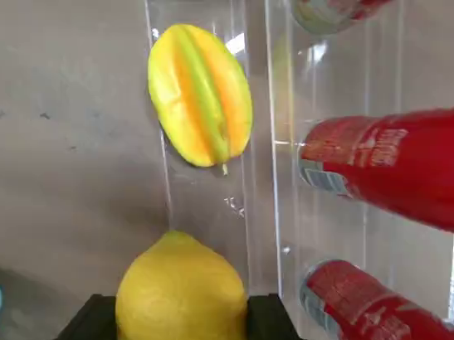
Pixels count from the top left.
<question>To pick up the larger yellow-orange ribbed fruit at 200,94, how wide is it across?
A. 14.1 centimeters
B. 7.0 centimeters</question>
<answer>B.</answer>
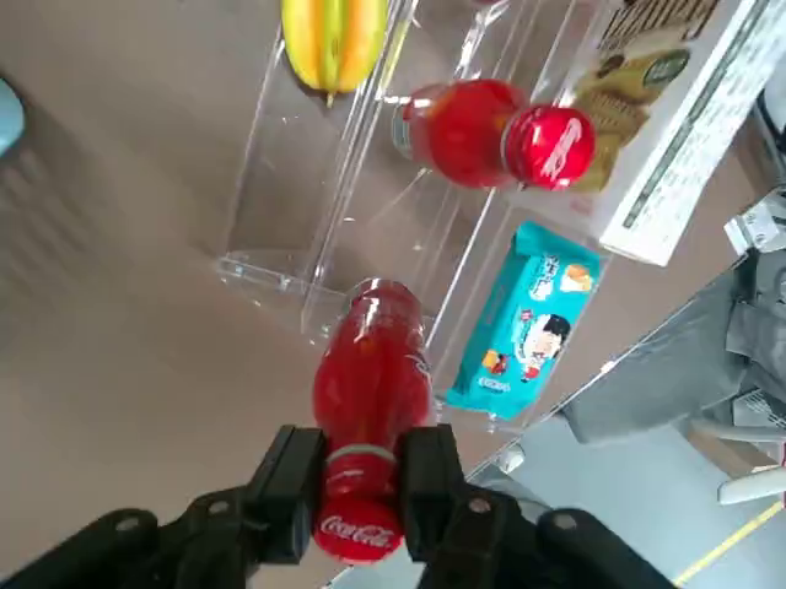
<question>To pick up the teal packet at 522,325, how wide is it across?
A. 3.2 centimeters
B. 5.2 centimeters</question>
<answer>B.</answer>
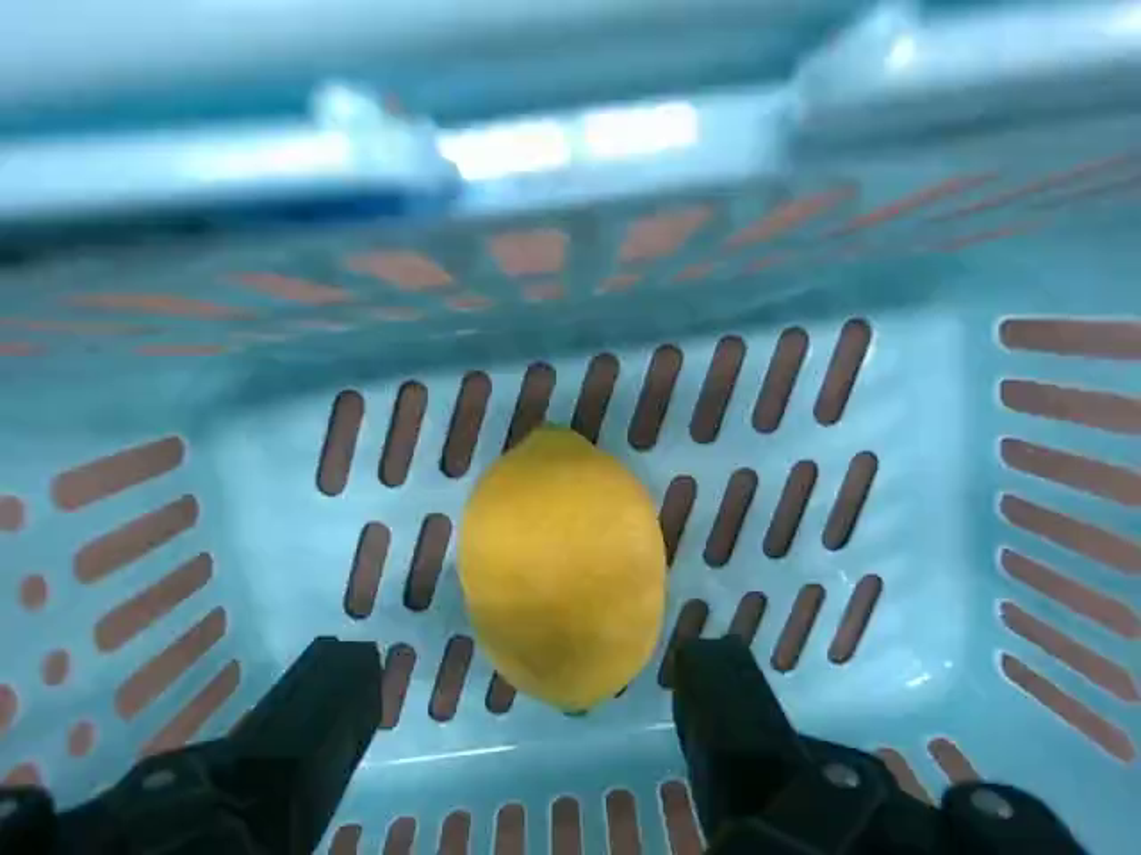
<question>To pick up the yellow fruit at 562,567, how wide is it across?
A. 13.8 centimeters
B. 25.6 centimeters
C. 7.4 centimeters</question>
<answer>C.</answer>
